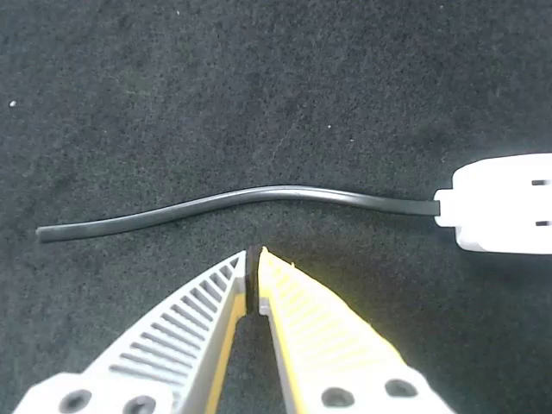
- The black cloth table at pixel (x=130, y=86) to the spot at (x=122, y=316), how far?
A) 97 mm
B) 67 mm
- B
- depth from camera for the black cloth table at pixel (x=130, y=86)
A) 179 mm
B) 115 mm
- B
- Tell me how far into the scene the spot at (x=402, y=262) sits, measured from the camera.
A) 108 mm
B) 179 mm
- A
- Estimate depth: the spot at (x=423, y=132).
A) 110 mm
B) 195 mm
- A
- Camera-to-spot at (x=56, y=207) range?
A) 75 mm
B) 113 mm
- B
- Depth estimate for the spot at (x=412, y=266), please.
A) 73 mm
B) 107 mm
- B
